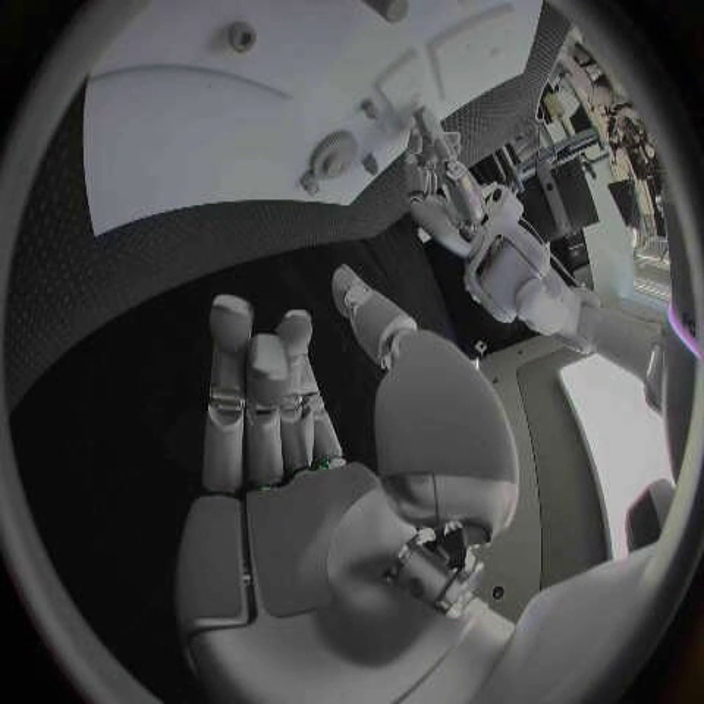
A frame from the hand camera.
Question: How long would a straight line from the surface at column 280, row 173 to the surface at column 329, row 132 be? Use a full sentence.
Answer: Going straight from the surface at column 280, row 173 to the surface at column 329, row 132 covers 6.5 centimeters.

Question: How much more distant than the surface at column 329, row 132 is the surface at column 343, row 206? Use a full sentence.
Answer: Relative to the surface at column 329, row 132, the surface at column 343, row 206 is further back by 19.9 centimeters.

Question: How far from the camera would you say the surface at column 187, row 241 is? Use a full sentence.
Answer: In camera coordinates, the surface at column 187, row 241 has a depth of 16.8 centimeters.

